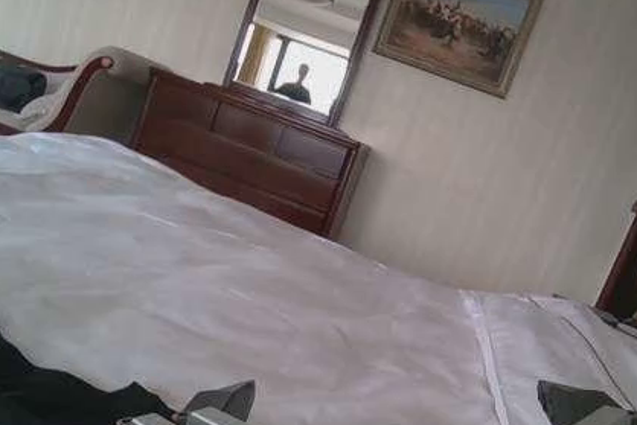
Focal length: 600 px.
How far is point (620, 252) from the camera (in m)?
3.35
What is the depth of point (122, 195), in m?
1.14
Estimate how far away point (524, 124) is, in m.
3.39
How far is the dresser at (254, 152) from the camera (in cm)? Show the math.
Physical size ≈ 116.6 cm
Edges: (144, 109), (350, 191)
Size in pixels = sqrt((350 - 144)^2 + (191 - 109)^2) = 222 px
Distance from the camera = focal length * physical size / size in pixels = 600 * 116.6 / 222 = 315.1 cm
